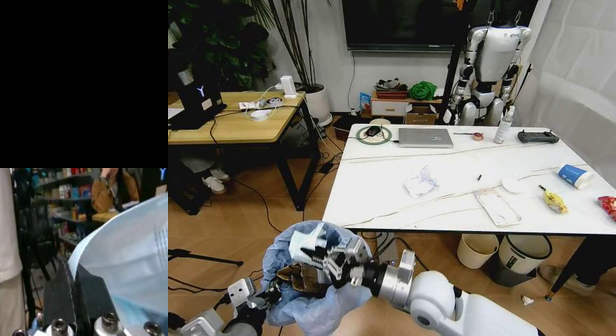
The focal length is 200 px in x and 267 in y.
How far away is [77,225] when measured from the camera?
2.675 meters

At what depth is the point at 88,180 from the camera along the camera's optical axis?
2561mm

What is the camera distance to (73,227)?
290.5cm

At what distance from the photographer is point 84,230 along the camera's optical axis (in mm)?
2480

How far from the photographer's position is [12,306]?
734 mm

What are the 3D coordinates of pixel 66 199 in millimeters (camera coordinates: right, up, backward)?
(-260, 567, -2844)

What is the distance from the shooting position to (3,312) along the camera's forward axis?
717mm

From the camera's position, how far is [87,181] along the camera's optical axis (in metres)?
2.584

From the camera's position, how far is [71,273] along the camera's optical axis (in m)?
0.134

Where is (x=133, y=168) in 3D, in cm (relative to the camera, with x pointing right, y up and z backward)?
(73.0, 93.9, -319.1)

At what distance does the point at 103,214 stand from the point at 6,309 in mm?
1172

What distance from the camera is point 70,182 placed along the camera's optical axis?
9.370ft

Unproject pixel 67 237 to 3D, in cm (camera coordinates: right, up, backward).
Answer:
(-26.2, 16.1, -296.1)
